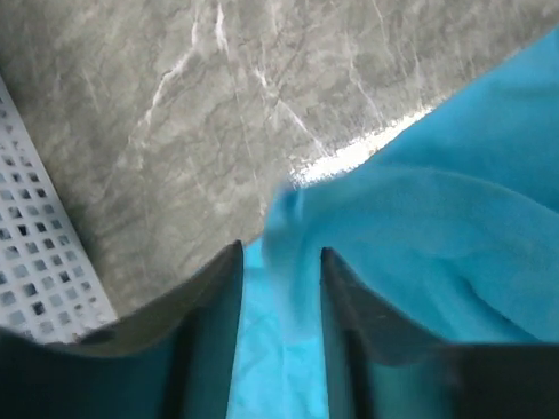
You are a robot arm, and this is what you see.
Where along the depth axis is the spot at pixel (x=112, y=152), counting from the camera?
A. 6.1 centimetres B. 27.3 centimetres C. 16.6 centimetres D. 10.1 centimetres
B
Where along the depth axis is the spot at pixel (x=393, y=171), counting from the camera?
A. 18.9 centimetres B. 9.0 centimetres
A
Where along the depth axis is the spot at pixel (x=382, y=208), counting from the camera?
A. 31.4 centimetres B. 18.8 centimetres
B
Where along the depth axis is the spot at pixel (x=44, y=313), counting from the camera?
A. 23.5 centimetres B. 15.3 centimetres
A
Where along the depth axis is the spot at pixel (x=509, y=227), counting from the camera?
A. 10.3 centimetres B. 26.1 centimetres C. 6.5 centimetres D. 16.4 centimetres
D
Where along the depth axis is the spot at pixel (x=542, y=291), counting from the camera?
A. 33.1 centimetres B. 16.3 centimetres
B
